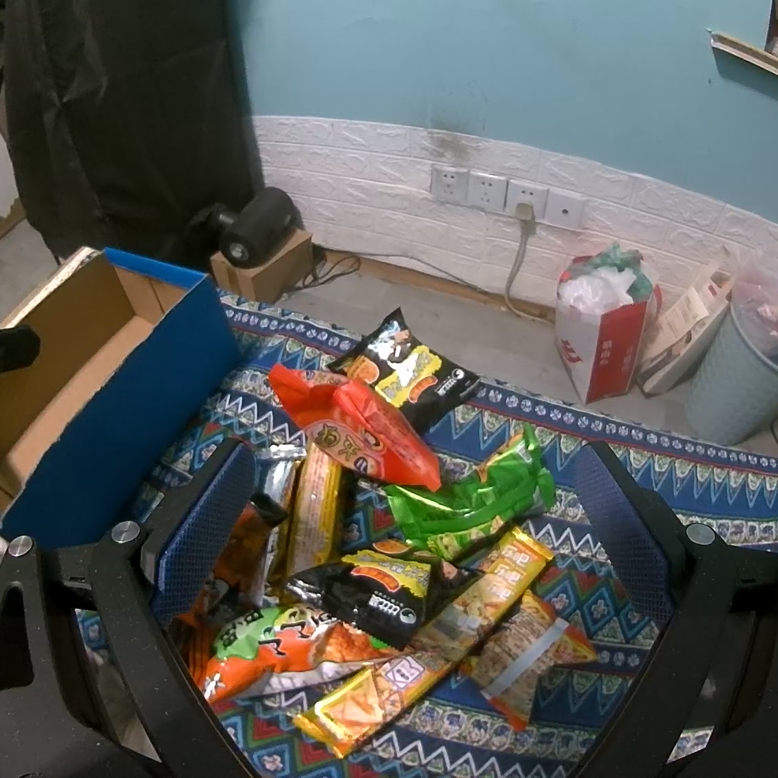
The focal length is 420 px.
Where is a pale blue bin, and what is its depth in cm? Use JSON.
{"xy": [749, 382], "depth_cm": 59.6}
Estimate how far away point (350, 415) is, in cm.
29.2
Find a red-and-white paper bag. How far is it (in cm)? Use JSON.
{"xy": [605, 334], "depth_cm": 69.0}
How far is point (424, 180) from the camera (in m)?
0.90
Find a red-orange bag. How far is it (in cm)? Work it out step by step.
Location: (366, 430)
Edge pixels: (279, 365), (434, 490)
Span in pixels = sqrt((434 - 279)^2 + (490 - 365)^2) = 199 px
True span ≈ 13.6 cm
Distance = focal length * true span / span in pixels = 420 * 13.6 / 199 = 28.7 cm
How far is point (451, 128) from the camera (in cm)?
79.4
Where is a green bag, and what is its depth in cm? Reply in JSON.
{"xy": [475, 498], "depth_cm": 28.4}
